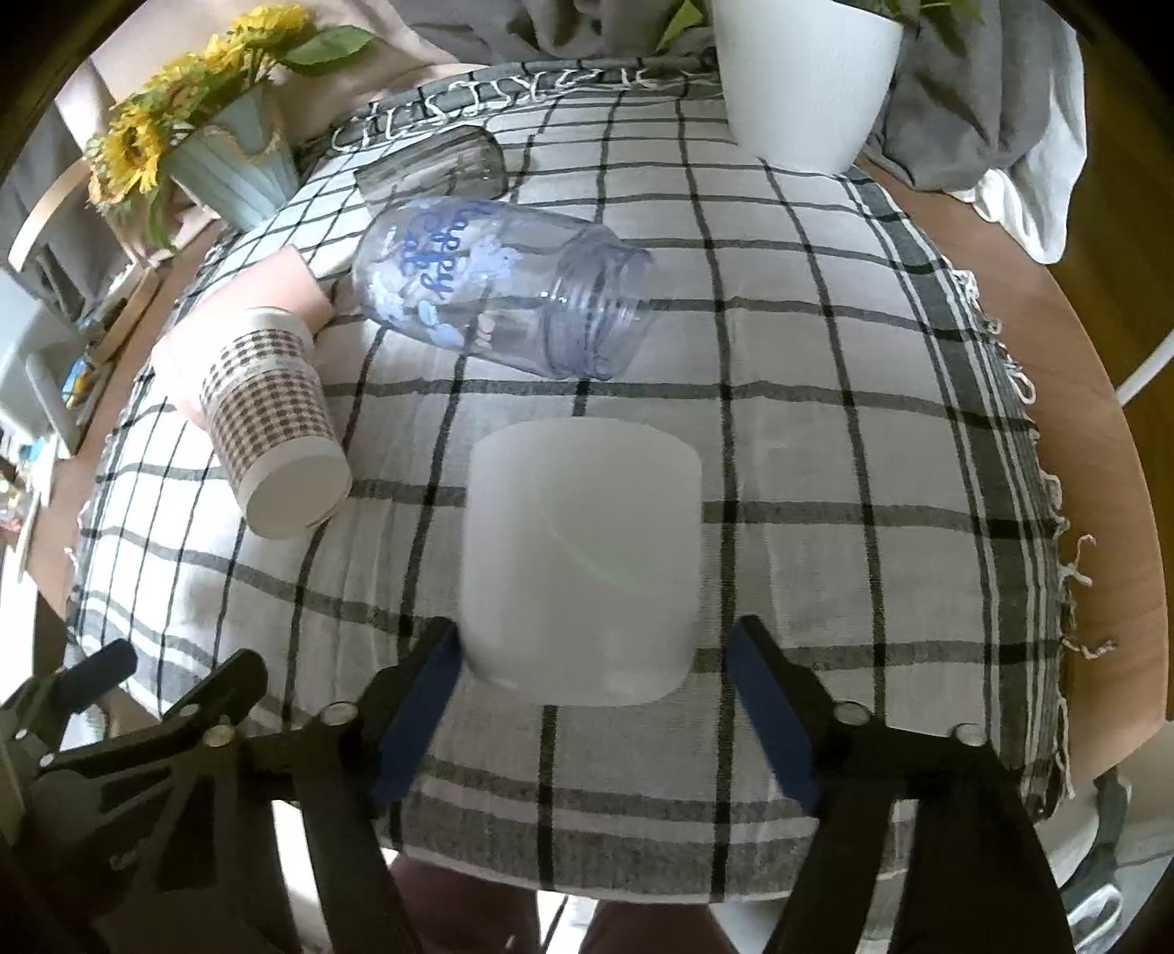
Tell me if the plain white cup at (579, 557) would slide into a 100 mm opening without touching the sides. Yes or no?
yes
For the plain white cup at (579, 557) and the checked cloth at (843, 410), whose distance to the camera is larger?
the checked cloth
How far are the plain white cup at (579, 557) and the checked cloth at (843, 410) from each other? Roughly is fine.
roughly 0.14 m
